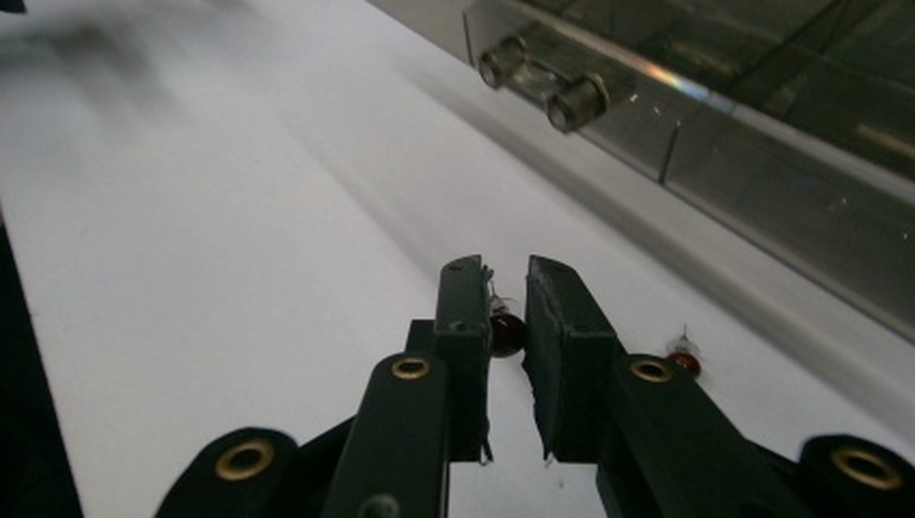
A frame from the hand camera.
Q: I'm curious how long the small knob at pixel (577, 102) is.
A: approximately 0.013 m
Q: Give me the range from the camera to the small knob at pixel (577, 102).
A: approximately 0.107 m
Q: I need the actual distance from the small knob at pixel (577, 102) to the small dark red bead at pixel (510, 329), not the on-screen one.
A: approximately 0.054 m
